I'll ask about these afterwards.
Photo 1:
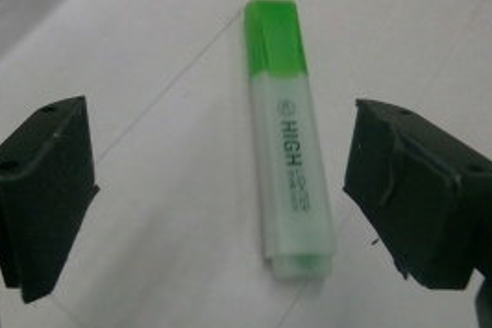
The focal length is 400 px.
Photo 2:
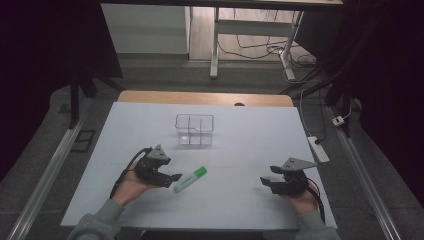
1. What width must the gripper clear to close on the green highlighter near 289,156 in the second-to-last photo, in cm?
2.3
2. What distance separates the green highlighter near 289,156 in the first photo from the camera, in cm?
15.1
